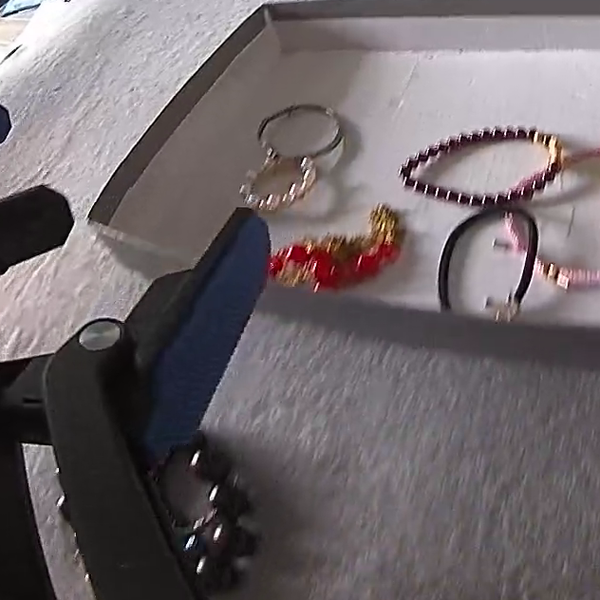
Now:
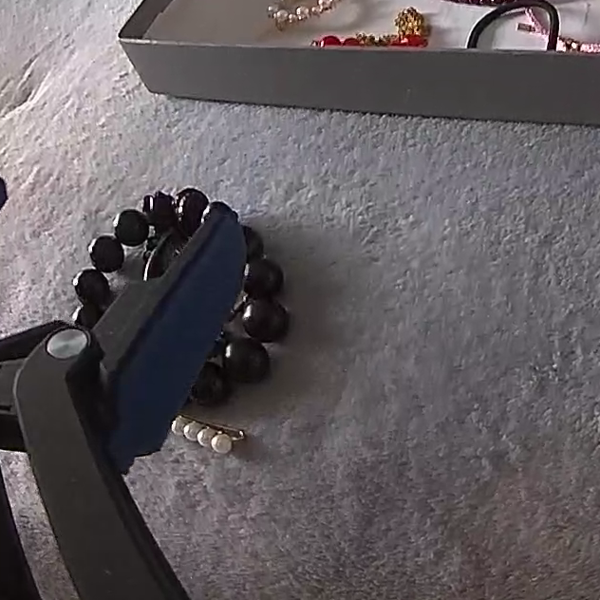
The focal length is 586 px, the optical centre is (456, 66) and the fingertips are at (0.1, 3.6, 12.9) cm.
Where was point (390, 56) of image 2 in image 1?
[350, 306]
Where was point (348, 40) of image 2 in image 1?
[317, 250]
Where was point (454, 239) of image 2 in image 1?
[413, 483]
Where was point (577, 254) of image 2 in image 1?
[533, 507]
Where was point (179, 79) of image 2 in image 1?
[149, 269]
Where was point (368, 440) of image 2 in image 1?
out of view
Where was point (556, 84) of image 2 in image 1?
[525, 337]
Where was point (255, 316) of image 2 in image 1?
[224, 537]
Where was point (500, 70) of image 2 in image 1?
[464, 329]
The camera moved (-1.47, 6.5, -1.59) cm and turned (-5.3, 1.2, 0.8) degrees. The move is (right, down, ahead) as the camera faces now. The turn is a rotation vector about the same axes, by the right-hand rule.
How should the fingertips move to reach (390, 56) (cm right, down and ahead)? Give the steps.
Same point in image 1: (350, 306)
Lens distortion: too large to triangulate
Estimated depth ≈ 20.1 cm
Right of the camera = (x - centre x) * depth / focal length = (390 - 456) * 20.1 / 586 = -2.3 cm
Down from the camera = (y - centre y) * depth / focal length = (56 - 66) * 20.1 / 586 = -0.3 cm
Offset = (right, down, depth) - fingertips = (-2.3, -0.3, 20.1) - (0.1, 3.6, 12.9) = (-2.4, -3.9, 7.2) cm
Is that point where the fingertips would close? no
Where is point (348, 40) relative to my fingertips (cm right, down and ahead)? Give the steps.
Same point in image 1: (317, 250)
Lens distortion: noticeable, but triangulation still works here
With the camera's turn undone = (317, 250) rotated by (5.3, -1.2, -0.8) degrees = (310, 195)
Disparity in y = 195 - 40 = 155 px
Pixels from centre = 195 - 66 = 129 px
Depth = (focal length * move down - pixels from centre * move ahead) / disparity = (586 * 6.5 - 129 * (-1.59)) / 155 = (3809 - (-205.11)) / 155 = 4014.11 / 155 = 25.9 cm
Right of the camera = (x - centre x) * depth / focal length = (348 - 456) * 25.9 / 586 = -4.8 cm
Down from the camera = (y - centre y) * depth / focal length = (40 - 66) * 25.9 / 586 = -1.1 cm
Offset = (right, down, depth) - fingertips = (-4.8, -1.1, 25.9) - (0.1, 3.6, 12.9) = (-4.9, -4.7, 13.0) cm
Is that point where the fingertips would close? no
